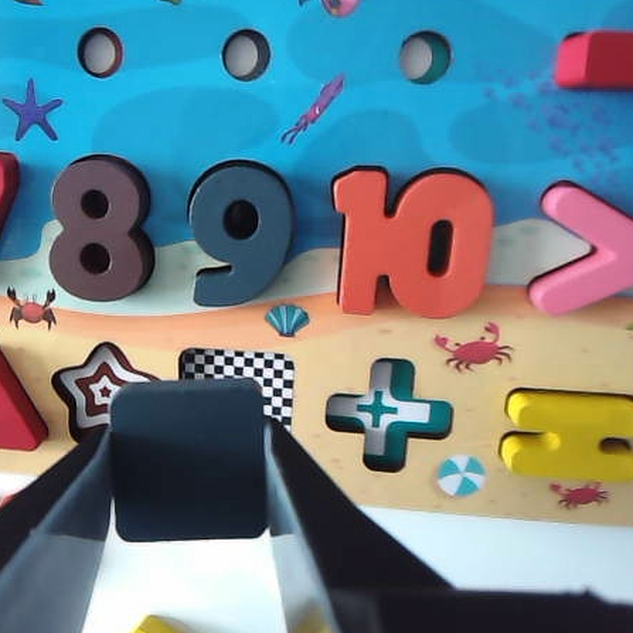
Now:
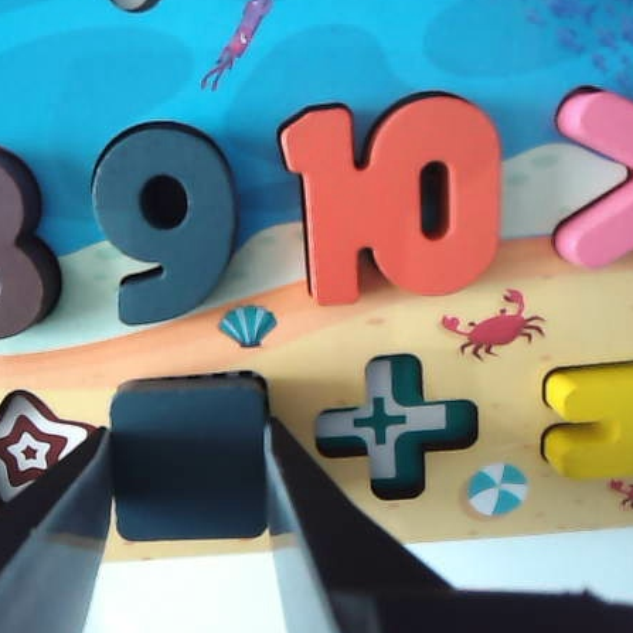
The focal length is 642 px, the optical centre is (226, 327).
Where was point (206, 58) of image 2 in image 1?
[287, 120]
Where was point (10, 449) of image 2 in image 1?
[91, 387]
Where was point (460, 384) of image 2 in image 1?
[443, 389]
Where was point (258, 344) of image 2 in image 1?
[292, 335]
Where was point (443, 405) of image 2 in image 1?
[428, 404]
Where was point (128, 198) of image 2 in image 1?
[215, 213]
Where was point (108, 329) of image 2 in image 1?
[182, 305]
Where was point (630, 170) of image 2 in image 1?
[593, 247]
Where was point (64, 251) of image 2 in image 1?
[160, 243]
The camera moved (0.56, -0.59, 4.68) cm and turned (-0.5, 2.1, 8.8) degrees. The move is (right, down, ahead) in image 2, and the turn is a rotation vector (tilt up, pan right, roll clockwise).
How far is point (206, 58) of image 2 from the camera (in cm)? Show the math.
Same point in image 1: (287, 120)
Lens distortion: small
Corrected for the turn = (287, 120) rotated by (0.5, -2.1, -8.8) degrees = (231, 109)
Parallax in y = 109 − 58 = 51 px
Pixels from centre = 109 − 327 = -218 px
Depth = (focal length × move down − pixels from centre × move ahead) ÷ parallax = (642 × (-0.59) − (-218) × 4.68) ÷ 51 = (-378.78 − (-1020.24)) ÷ 51 = 641.46 ÷ 51 = 12.6 cm
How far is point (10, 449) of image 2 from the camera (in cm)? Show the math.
Same point in image 1: (91, 387)
Lens distortion: small
Corrected for the turn = (91, 387) rotated by (0.5, -2.1, -8.8) degrees = (77, 404)
Parallax in x = 77 − 10 = 67 px
Pixels from centre = 77 − 226 = -149 px
Depth = (focal length × move right − pixels from centre × move ahead) ÷ parallax = (642 × 0.56 − (-149) × 4.68) ÷ 67 = (359.52 − (-697.32)) ÷ 67 = 1056.84 ÷ 67 = 15.8 cm
